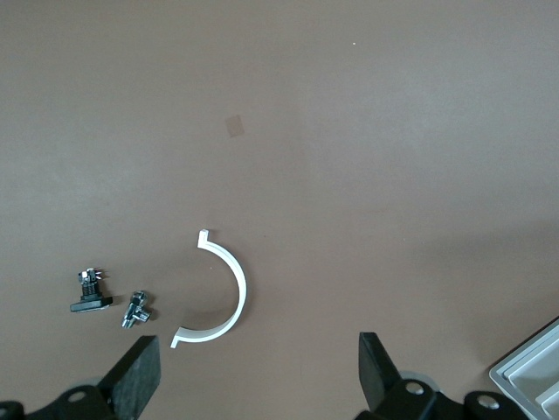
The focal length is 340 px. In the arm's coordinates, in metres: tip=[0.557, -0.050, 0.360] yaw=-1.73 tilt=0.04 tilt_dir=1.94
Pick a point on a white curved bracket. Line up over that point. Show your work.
White curved bracket: pixel (190, 336)
Where the gripper would land: (283, 228)
Error right in the picture ≈ -0.150 m
Error up in the picture ≈ -0.170 m
Picture right, in the arm's axes = (cos(yaw), sin(yaw)) = (cos(-1.73), sin(-1.73)) = (-0.159, -0.987)
Picture up, in the arm's axes = (-sin(yaw), cos(yaw)) = (0.987, -0.159)
Move = error right · picture right + error up · picture up = -0.150 · (-0.159, -0.987) + (-0.170) · (0.987, -0.159) = (-0.144, 0.175) m
Goal = tip + move = (0.557, -0.050) + (-0.144, 0.175) = (0.413, 0.125) m
Distance to move = √((-0.144)² + 0.175²) = 0.227 m
Lined up to begin with (within 0.02 m)? 0.227 ≥ 0.02, so no
